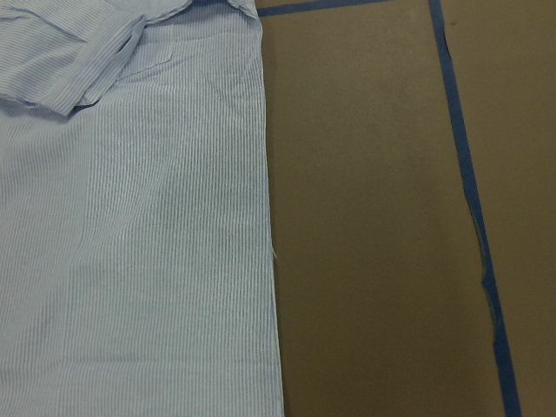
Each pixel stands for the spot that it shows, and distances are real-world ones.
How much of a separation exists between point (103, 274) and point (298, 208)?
0.513ft

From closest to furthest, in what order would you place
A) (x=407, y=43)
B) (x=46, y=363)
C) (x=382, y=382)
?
(x=382, y=382) < (x=46, y=363) < (x=407, y=43)

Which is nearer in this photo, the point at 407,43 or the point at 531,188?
the point at 531,188

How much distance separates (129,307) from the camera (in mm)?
297

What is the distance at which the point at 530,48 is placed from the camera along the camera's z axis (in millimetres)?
325

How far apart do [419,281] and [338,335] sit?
0.222 feet

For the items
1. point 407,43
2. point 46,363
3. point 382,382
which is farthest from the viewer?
point 407,43

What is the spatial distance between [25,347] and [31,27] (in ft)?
0.972

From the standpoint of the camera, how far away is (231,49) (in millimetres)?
356

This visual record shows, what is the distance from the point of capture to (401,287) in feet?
0.922

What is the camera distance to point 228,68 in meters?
0.350

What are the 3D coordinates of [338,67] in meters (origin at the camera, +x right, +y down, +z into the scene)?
(0.050, -0.119, 0.341)

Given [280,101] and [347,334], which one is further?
[280,101]

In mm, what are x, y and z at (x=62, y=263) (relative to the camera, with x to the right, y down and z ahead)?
(-168, 44, 312)

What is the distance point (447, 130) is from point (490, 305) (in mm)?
133

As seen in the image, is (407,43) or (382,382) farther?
(407,43)

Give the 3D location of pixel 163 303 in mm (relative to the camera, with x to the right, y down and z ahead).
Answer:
(-85, 71, 295)

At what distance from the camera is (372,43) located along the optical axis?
343 millimetres

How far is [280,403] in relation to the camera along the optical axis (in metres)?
0.267

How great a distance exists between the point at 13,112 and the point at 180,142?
162 mm

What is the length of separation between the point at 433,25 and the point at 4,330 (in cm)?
42.1

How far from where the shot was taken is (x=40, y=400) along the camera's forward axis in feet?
0.926

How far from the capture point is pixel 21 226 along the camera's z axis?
32.5cm
